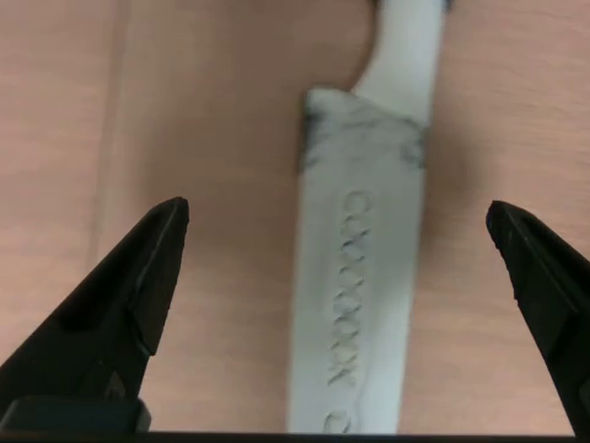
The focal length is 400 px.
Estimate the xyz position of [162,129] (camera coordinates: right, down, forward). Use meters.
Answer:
(-0.048, -0.034, 0.149)

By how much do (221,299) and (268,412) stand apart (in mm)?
45

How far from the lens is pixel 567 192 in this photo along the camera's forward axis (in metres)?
0.149

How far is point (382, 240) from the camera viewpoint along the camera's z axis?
14.2 centimetres

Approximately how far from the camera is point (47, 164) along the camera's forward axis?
14.8 cm

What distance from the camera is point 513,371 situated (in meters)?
0.148

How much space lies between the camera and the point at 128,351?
85 mm

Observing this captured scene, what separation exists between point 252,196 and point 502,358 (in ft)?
0.369

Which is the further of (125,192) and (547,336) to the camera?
(125,192)

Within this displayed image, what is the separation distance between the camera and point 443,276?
0.148 m

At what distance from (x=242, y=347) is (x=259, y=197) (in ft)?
0.181

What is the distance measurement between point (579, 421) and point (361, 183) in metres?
0.089

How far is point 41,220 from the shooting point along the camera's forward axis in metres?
0.148

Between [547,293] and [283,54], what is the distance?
0.118m

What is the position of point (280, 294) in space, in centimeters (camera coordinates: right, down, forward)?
(-0.5, 2.7, 14.7)

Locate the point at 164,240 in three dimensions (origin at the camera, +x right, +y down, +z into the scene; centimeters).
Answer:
(-3.3, 0.5, 10.3)

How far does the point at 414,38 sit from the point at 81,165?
130 mm

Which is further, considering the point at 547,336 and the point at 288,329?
the point at 288,329

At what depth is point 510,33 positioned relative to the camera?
149 mm

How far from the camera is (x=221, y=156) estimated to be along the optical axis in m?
0.148

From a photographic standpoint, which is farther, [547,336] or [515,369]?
[515,369]
